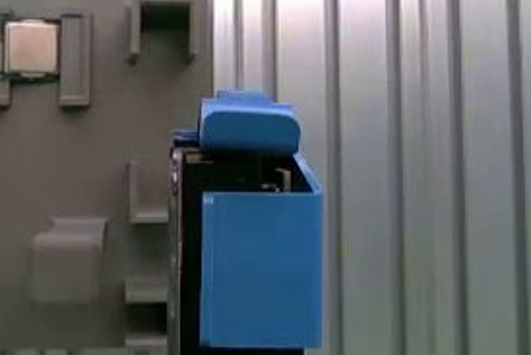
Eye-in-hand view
The width of the square chip located at (30, 49) is 3.2 cm.
The square chip located at (30, 49) lies at roughly 44.9 cm from the camera.
Depth-wise, of the disk located at (256, 266) and the grey fixture plate located at (37, 189), the nearer is the disk.
